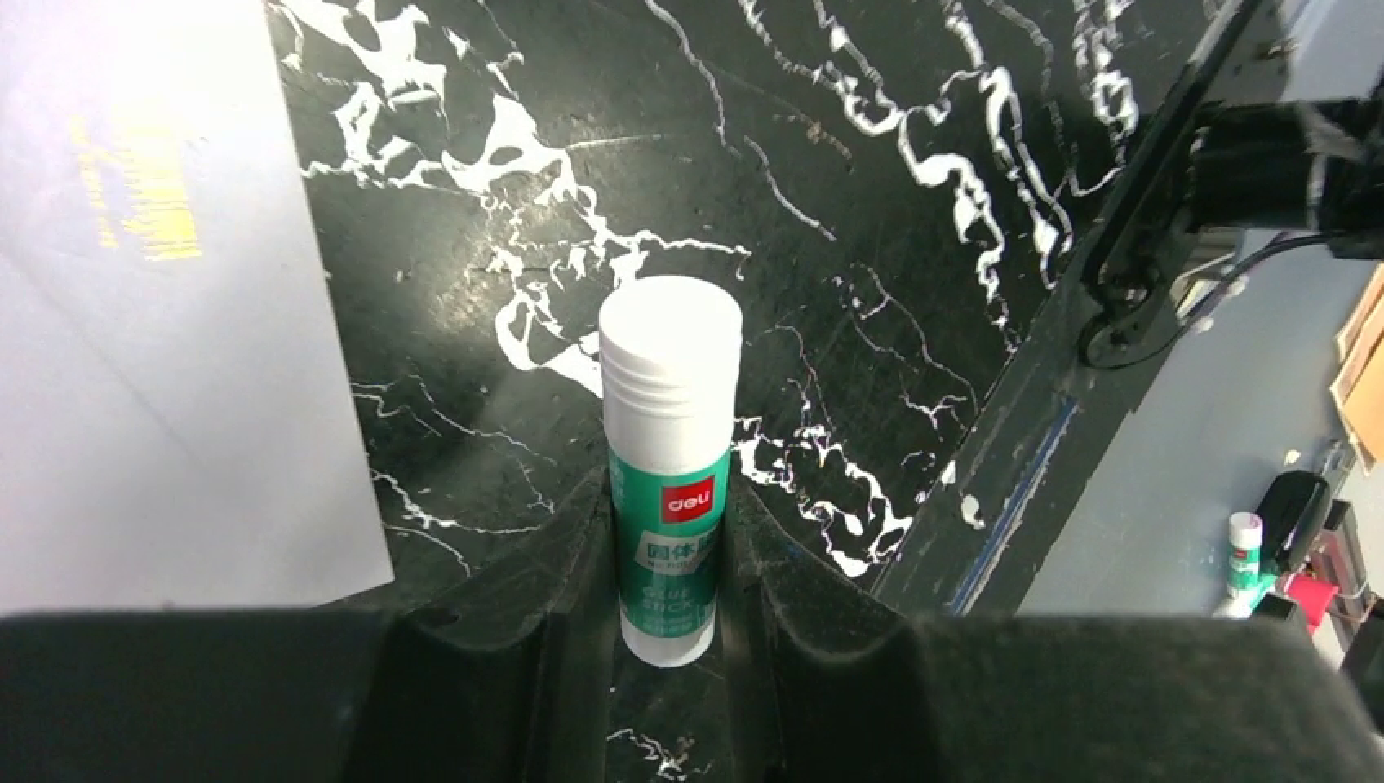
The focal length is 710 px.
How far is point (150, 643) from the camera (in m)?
0.03
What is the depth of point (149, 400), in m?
0.16
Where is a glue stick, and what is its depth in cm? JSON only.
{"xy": [669, 317], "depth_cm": 9.8}
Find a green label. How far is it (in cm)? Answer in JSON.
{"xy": [669, 506], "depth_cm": 11.3}
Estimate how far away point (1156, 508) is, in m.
0.47
